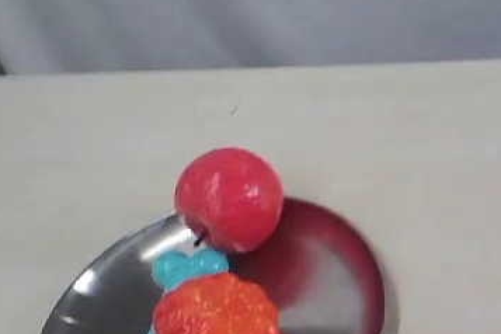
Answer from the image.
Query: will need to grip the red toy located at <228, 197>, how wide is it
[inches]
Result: About 3.0 in across.
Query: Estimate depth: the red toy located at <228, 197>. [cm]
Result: About 49.7 cm.
